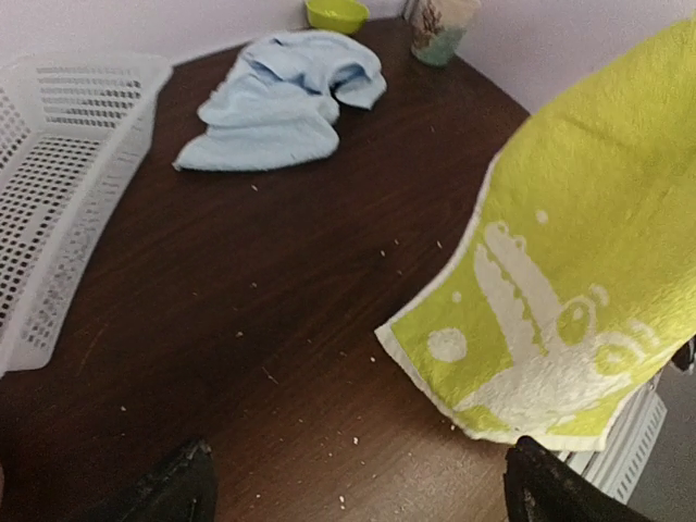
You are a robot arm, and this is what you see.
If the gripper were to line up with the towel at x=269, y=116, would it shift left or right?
Left.
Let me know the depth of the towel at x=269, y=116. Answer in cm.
Roughly 37.1 cm.
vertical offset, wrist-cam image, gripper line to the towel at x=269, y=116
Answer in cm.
Up: 9.0 cm.
